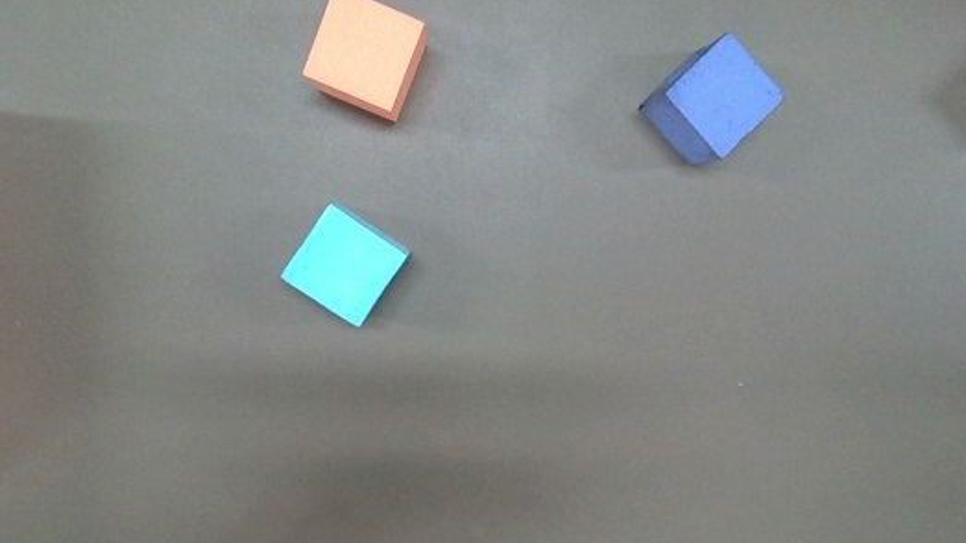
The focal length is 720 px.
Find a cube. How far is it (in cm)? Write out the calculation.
Position in the image: (721, 95)
Edge pixels: (670, 144), (755, 59)
Span in pixels = √((755 − 670)² + (144 − 59)²) = 120 px
Physical span ≈ 7.8 cm
Depth = focal length × physical span ÷ span in pixels = 720 × 7.8 ÷ 120 = 46.8 cm
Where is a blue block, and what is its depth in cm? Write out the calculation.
Position in the image: (344, 266)
Edge pixels: (307, 239), (384, 290)
Span in pixels = √((384 − 307)² + (290 − 239)²) = 92 px
Physical span ≈ 6.0 cm
Depth = focal length × physical span ÷ span in pixels = 720 × 6.0 ÷ 92 = 47.0 cm
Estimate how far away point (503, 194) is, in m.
0.531
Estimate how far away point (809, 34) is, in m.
0.527
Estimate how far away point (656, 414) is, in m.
0.565
